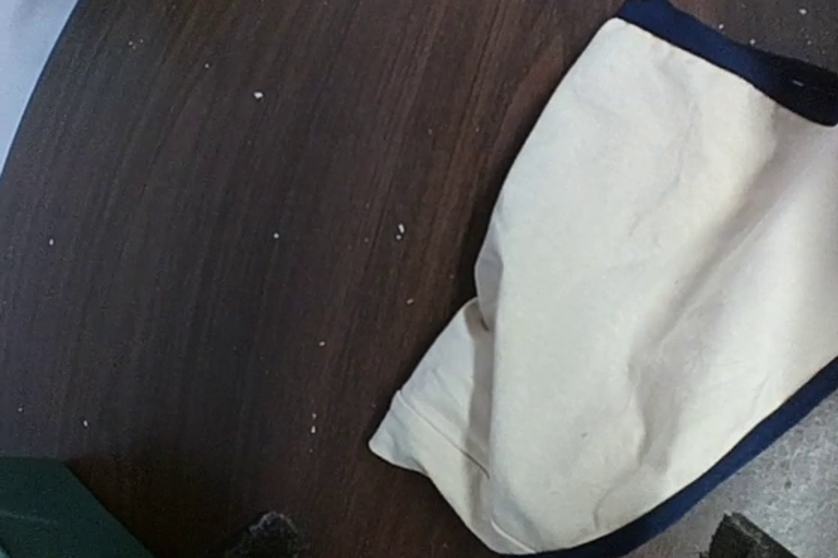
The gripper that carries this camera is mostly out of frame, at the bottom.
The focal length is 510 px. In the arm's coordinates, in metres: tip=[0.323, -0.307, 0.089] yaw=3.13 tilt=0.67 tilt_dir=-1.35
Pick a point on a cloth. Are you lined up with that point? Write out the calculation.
Cloth: pixel (705, 251)
Spot straight below the gripper: (531, 500)
Offset right in the image ≈ 0.058 m
Offset up in the image ≈ 0.079 m
Image right, in the arm's axes = (cos(yaw), sin(yaw)) = (cos(3.13), sin(3.13)) = (-1.000, 0.012)
Image up, in the arm's axes = (-sin(yaw), cos(yaw)) = (-0.012, -1.000)
Move = offset right * image right + offset up * image up = 0.058 * (-1.000, 0.012) + 0.079 * (-0.012, -1.000) = (-0.059, -0.078) m
Target = tip + move = (0.323, -0.307) + (-0.059, -0.078) = (0.264, -0.385) m
Distance to move = sqrt((-0.059)^2 + (-0.078)^2) = 0.098 m
Lined up (within 0.02 m)? 0.098 >= 0.02, so no
